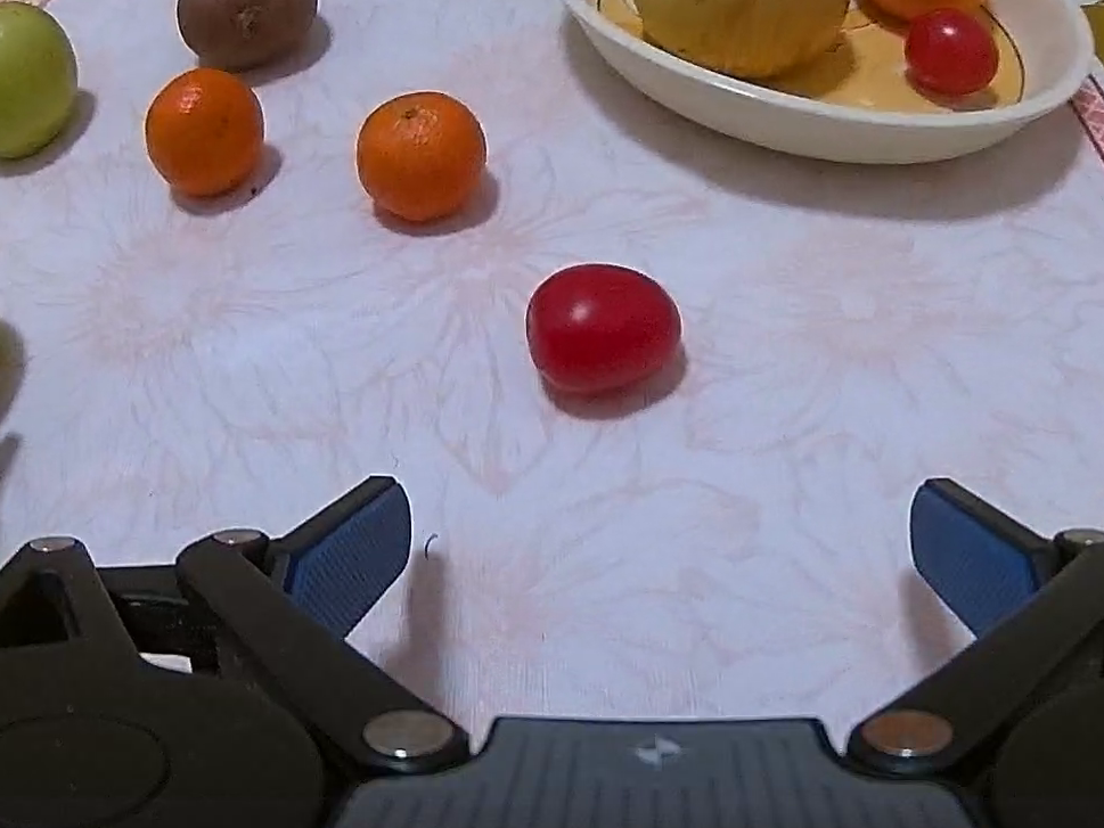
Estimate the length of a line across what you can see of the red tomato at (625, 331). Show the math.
Real size ~ 3.5 cm
Opposite edges: (527, 337), (681, 328)
Size in pixels = sqrt((681 - 527)**2 + (337 - 328)**2) = 154 px
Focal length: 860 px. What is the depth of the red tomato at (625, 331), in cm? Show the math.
Distance = focal length * real size / size in pixels = 860 * 3.5 / 154 = 19.5 cm
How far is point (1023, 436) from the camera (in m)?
0.194
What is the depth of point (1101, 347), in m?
0.215
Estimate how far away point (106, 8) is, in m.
0.311
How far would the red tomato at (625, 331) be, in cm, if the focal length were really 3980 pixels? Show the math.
Distance = focal length * real size / size in pixels = 3980 * 3.5 / 154 = 90.5 cm
